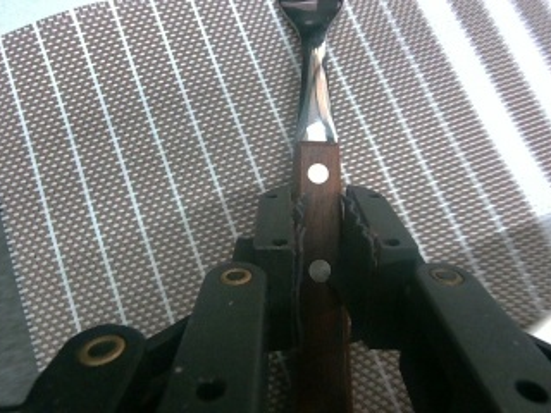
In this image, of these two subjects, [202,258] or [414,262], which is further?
[202,258]

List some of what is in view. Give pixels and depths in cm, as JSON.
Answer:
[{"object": "fork", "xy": [317, 155], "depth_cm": 9.7}]

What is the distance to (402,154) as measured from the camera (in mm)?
119

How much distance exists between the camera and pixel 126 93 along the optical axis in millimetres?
122

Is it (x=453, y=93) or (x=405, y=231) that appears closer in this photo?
(x=405, y=231)

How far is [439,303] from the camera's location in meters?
0.063

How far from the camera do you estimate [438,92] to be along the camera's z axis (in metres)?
0.124

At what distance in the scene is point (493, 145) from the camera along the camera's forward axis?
0.120 m

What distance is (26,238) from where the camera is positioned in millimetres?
112

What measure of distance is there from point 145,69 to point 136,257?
0.201ft

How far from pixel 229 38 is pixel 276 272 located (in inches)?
3.43

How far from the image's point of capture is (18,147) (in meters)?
0.118

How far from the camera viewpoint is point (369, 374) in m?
0.106

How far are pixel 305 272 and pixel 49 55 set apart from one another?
0.110 m

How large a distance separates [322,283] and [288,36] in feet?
0.281

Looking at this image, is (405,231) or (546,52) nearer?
(405,231)

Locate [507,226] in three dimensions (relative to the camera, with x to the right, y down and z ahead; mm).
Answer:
(72, 6, 114)

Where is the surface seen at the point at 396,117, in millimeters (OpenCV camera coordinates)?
(40, -29, 122)
